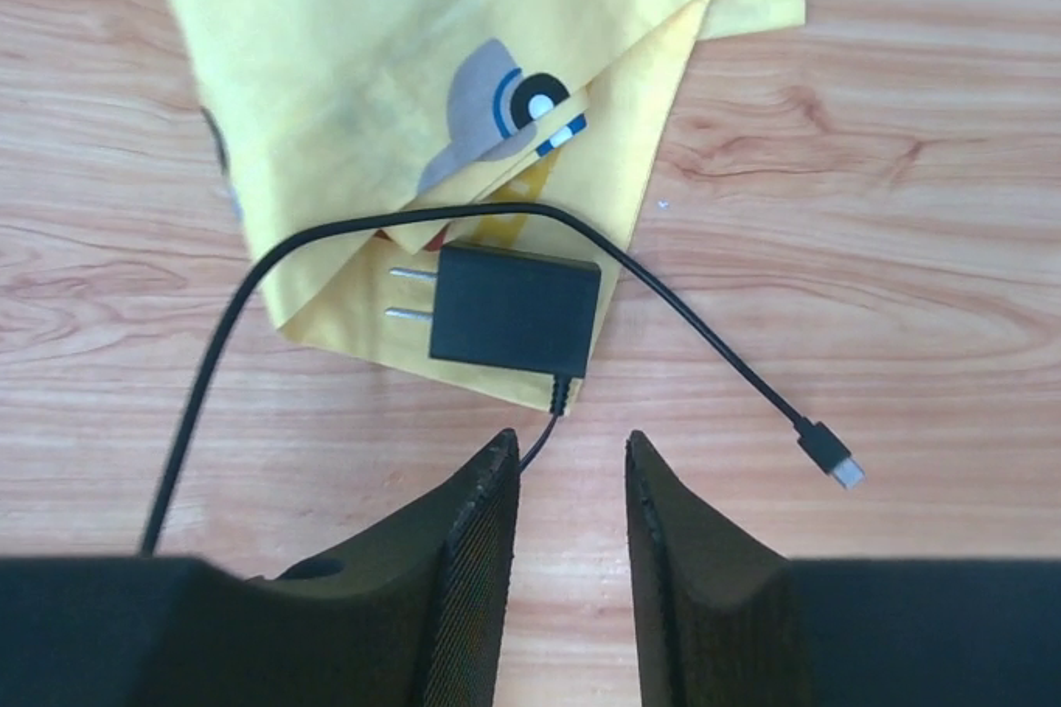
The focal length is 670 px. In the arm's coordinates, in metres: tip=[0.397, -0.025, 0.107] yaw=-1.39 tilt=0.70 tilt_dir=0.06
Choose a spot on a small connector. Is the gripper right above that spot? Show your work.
Small connector: at (820, 443)
Where the gripper would land: (559, 377)
Offset right in the picture ≈ 0.084 m
Offset up in the picture ≈ -0.020 m
Picture right, in the arm's axes = (cos(yaw), sin(yaw)) = (cos(-1.39), sin(-1.39)) = (0.180, -0.984)
Picture up, in the arm's axes = (-sin(yaw), cos(yaw)) = (0.984, 0.180)
Move = offset right × picture right + offset up × picture up = 0.084 × (0.180, -0.984) + (-0.020) × (0.984, 0.180) = (-0.005, -0.086) m
Goal = tip + move = (0.397, -0.025) + (-0.005, -0.086) = (0.392, -0.111) m
Length of the move = √((-0.005)² + (-0.086)²) = 0.086 m
Lined up (within 0.02 m)? 0.086 ≥ 0.02, so no
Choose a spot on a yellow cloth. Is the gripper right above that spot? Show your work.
Yellow cloth: at (336, 67)
Where the gripper would land: (559, 377)
Offset right in the picture ≈ -0.056 m
Offset up in the picture ≈ 0.088 m
Picture right, in the arm's axes = (cos(yaw), sin(yaw)) = (cos(-1.39), sin(-1.39)) = (0.180, -0.984)
Picture up, in the arm's axes = (-sin(yaw), cos(yaw)) = (0.984, 0.180)
Move = offset right × picture right + offset up × picture up = -0.056 × (0.180, -0.984) + 0.088 × (0.984, 0.180) = (0.077, 0.071) m
Goal = tip + move = (0.397, -0.025) + (0.077, 0.071) = (0.474, 0.046) m
Length of the move = √(0.077² + 0.071²) = 0.105 m
Lined up (within 0.02 m)? 0.105 ≥ 0.02, so no
